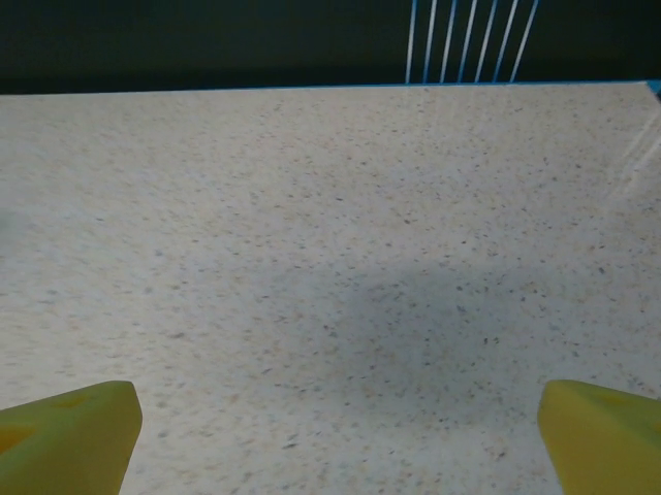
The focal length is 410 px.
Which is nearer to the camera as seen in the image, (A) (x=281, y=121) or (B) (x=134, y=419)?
(B) (x=134, y=419)

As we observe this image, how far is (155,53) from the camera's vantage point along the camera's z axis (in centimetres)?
43.2

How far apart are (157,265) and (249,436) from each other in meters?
0.146

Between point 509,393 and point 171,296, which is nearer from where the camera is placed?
point 509,393

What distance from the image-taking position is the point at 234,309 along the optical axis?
10.76 inches

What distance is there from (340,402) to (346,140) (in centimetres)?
23.4

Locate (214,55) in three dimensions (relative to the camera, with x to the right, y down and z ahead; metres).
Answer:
(-0.126, -0.211, 0.430)

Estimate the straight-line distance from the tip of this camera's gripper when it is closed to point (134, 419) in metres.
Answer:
0.048

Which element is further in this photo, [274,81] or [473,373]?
[274,81]

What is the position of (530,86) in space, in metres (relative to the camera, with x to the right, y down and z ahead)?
(0.200, -0.167, 0.403)

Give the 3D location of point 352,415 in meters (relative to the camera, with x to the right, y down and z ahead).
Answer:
(0.012, 0.093, 0.228)

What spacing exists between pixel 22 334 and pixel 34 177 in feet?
0.554

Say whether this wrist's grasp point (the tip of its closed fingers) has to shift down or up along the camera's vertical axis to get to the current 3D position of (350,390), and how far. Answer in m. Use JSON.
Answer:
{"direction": "down", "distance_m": 0.047}

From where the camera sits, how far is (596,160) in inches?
13.27

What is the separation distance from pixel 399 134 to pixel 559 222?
155mm

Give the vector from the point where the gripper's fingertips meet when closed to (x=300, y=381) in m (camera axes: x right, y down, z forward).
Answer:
(-0.021, 0.043, 0.149)

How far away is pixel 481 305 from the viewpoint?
0.264m

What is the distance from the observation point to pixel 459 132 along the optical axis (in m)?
0.369

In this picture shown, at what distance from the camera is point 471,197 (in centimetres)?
32.0

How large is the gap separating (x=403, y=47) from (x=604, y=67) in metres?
0.209

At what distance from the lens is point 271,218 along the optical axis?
12.59 inches

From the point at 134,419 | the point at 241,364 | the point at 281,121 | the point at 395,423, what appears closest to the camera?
the point at 134,419

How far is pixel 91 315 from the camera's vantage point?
0.910 ft

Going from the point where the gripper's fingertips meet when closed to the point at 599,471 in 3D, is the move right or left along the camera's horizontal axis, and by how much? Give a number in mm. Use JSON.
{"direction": "right", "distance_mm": 48}

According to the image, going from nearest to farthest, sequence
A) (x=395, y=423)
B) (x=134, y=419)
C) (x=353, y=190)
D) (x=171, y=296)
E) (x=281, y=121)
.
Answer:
(x=134, y=419), (x=395, y=423), (x=171, y=296), (x=353, y=190), (x=281, y=121)

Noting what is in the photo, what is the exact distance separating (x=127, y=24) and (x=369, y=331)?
397mm

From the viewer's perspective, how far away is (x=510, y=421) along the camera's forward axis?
221 millimetres
